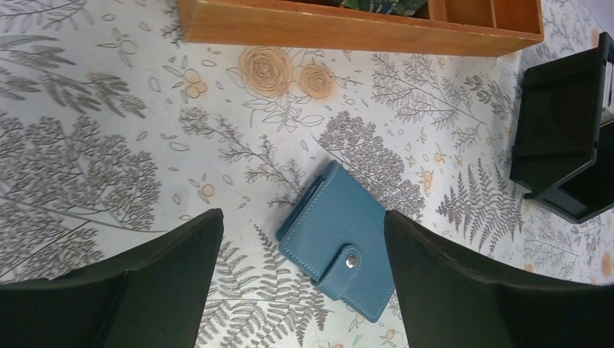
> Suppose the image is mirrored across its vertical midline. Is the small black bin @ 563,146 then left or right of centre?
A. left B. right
A. left
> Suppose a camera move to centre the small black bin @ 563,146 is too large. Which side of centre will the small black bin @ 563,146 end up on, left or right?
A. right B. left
B. left
